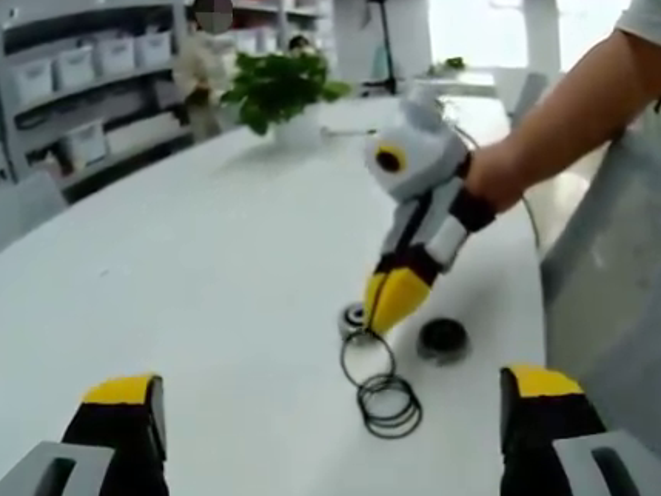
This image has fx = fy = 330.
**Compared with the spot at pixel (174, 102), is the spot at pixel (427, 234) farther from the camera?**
No.

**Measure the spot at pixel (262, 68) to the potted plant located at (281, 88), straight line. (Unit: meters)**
The straight-line distance between the spot at pixel (262, 68) and the potted plant located at (281, 88) is 0.09 m.

